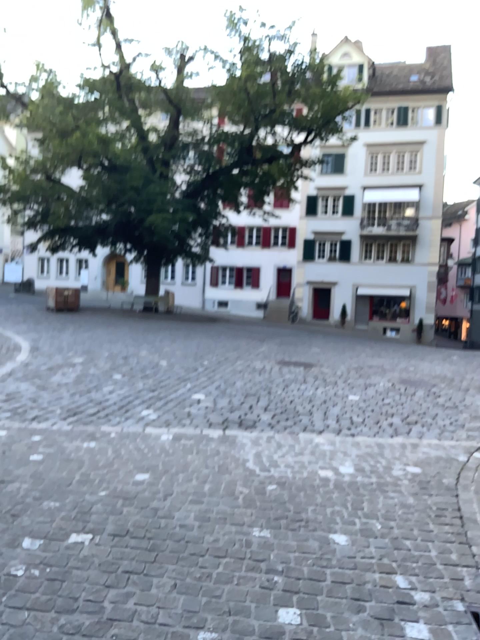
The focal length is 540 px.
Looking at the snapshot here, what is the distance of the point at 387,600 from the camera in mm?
2414

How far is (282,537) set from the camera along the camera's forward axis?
9.59 feet

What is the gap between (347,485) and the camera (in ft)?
12.4

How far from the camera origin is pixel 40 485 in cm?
337

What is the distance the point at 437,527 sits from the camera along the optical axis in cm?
318

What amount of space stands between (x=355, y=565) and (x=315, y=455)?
1.69 metres

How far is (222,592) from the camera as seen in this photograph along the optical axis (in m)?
2.35

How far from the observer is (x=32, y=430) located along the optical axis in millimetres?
4324

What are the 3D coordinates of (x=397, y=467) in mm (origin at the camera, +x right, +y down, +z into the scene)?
(1222, 1192, 4152)

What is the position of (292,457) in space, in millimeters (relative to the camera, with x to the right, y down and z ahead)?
(425, 1150, 4285)

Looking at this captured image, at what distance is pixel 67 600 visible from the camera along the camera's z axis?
2.22 metres

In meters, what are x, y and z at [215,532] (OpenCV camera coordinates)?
(-0.13, 1.19, 2.92)

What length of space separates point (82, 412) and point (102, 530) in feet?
7.11

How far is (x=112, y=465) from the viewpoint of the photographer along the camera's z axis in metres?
3.82

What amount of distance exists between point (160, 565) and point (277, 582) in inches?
21.9
